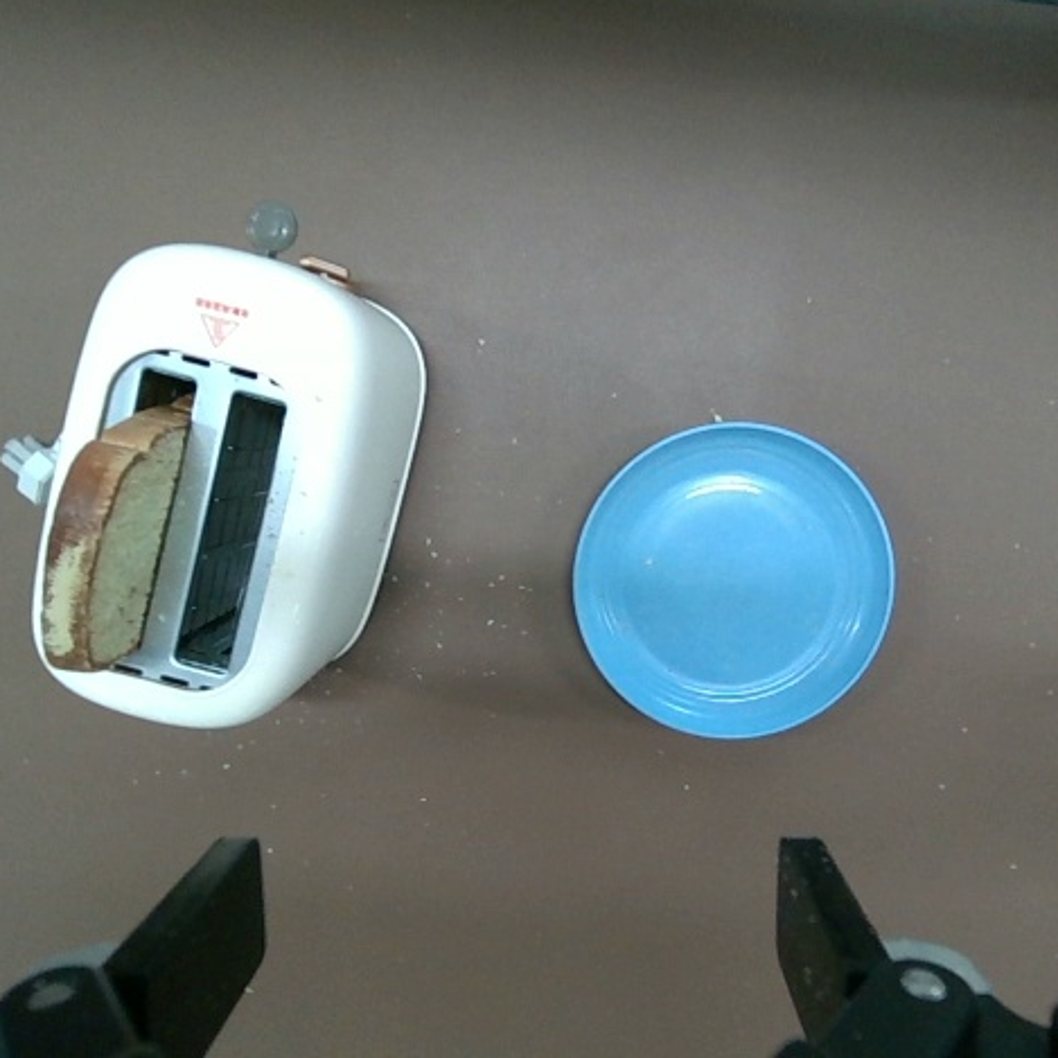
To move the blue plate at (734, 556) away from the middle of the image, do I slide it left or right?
Right
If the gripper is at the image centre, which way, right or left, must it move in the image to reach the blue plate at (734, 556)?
Right
